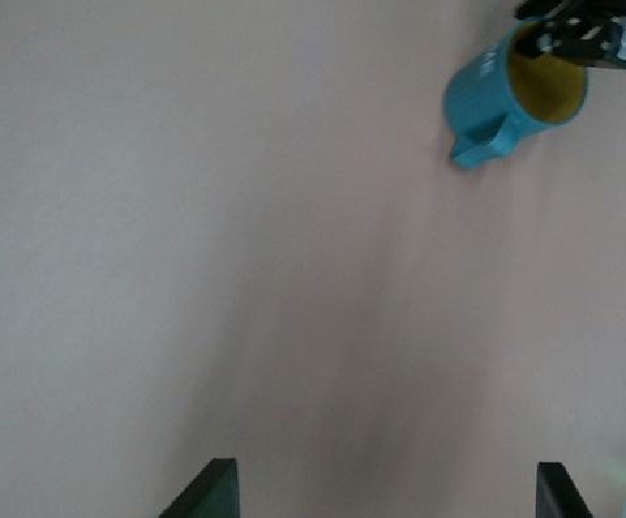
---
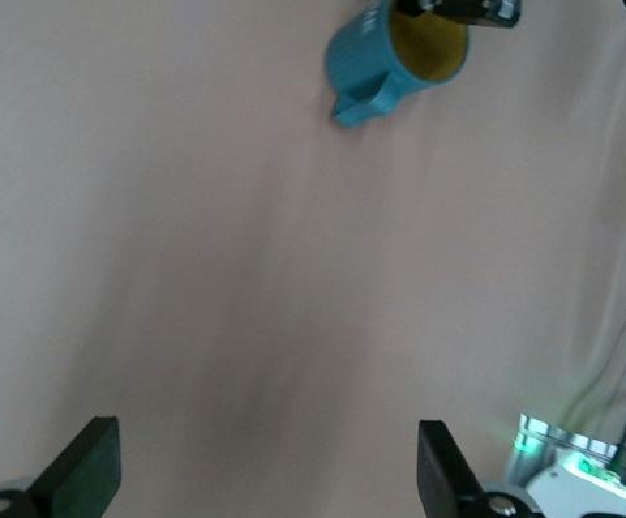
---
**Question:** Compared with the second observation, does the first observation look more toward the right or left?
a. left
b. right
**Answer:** a

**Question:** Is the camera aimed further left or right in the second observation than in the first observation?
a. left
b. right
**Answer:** b

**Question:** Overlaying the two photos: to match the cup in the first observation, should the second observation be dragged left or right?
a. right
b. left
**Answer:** a

